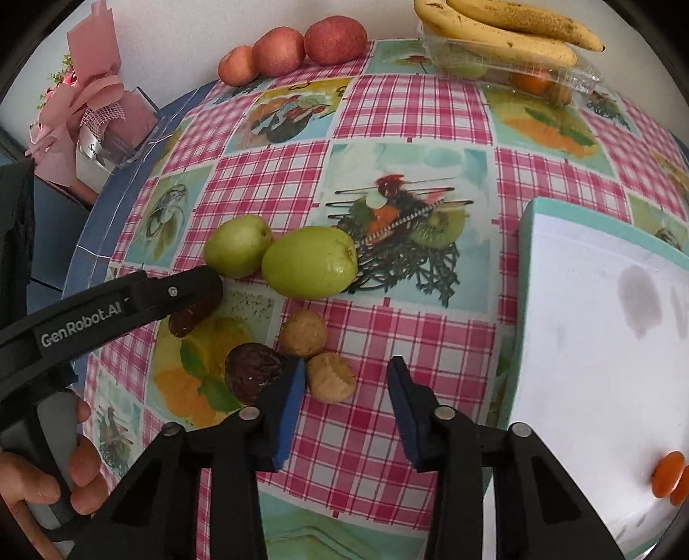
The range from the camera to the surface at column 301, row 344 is 12.3 centimeters.
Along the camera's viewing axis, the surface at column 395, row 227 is 14.9 centimeters out.
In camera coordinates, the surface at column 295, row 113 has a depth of 20.3 centimeters.
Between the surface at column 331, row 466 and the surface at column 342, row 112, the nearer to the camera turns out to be the surface at column 331, row 466.
